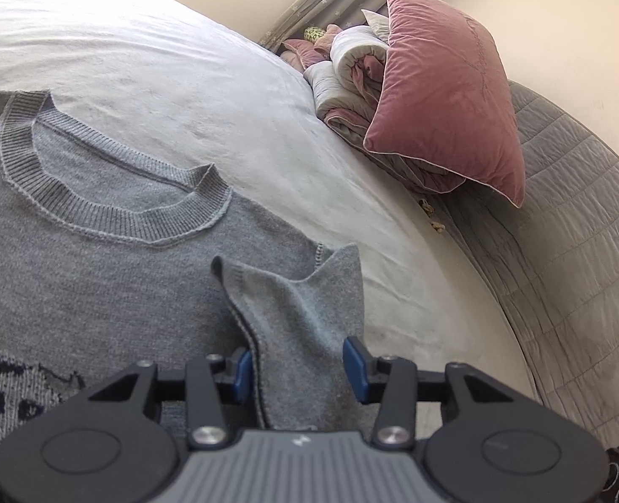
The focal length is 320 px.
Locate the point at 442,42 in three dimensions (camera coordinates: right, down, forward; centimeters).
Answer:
(31.5, -49.7, 57.4)

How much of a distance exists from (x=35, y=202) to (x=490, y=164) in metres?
0.732

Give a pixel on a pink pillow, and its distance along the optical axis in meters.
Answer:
[451,98], 0.560 meters

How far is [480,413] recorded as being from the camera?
6.2 cm

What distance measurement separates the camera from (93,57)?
0.234m

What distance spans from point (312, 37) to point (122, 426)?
2007 millimetres

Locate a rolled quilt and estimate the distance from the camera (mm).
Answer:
[346, 77], 715 mm

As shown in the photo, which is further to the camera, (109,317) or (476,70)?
(476,70)

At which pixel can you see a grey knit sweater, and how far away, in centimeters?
[92, 233], 13.2 centimeters

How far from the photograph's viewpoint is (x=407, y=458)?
2.07 inches

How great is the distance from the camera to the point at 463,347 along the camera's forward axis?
394 millimetres

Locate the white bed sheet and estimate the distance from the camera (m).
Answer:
[156,47], 0.362 m

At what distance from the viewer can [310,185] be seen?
37.2 centimetres

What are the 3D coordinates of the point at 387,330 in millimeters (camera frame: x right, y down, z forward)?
(72, 72, 278)

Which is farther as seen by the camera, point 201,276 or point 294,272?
point 294,272

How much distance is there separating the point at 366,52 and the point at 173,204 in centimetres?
69.4

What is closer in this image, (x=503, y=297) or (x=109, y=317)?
(x=109, y=317)

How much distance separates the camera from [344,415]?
15.4 cm

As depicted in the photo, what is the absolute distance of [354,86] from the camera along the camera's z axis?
28.19 inches

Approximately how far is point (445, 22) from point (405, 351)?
0.797 m

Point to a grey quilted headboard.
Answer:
(577, 246)

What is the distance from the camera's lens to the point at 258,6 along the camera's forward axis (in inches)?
62.04
